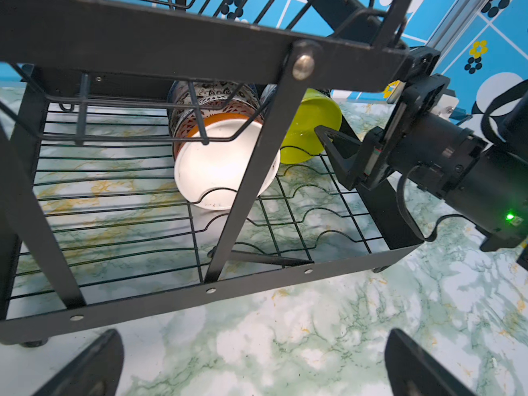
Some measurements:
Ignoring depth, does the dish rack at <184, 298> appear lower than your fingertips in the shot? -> No.
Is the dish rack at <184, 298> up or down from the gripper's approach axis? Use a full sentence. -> In the gripper's own frame, pointing straight at the dish rack at <184, 298> requires the gripper to move down.
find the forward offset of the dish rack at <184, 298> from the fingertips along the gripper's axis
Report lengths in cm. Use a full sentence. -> In the pointing direction, the distance still to close between the jaws and the dish rack at <184, 298> is 10.1 centimetres.
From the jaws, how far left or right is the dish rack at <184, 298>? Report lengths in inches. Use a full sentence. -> The lateral shift required before the jaws line up with the dish rack at <184, 298> is 2.1 inches to the left.
